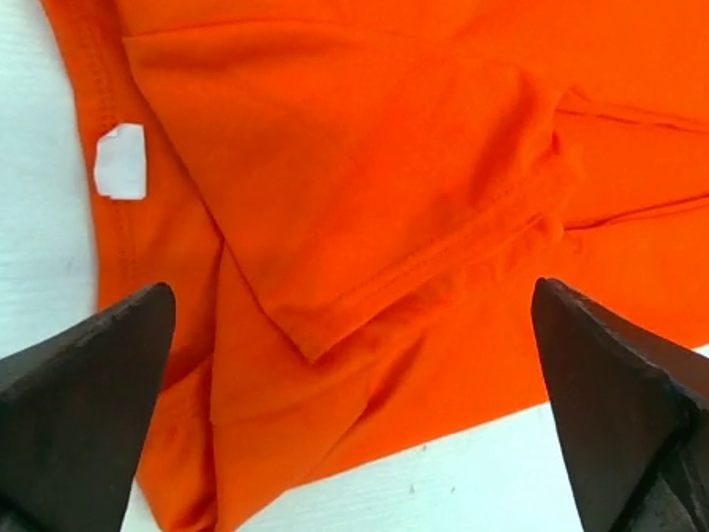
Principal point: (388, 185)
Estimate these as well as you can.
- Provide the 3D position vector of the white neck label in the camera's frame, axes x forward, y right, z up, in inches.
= (8.5, -3.7, 0.3)
